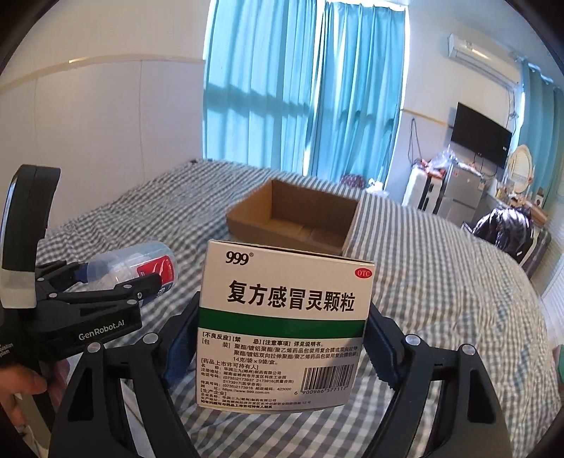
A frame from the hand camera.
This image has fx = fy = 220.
The camera sees the surface at (151, 260) at a depth of 17.5 centimetres.
Judging by eye, the surface at (236, 193) is 65.8 centimetres from the camera.
The range offset of the surface at (324, 111) beyond the surface at (299, 211) is 150.9 centimetres.
Between the surface at (391, 197) and the surface at (369, 371), the one more in the foreground is the surface at (369, 371).
Measured from the camera, the surface at (351, 172) is 232.5 centimetres away.
A straight line from the surface at (324, 111) to the surface at (351, 172) would be 76.3 centimetres long.
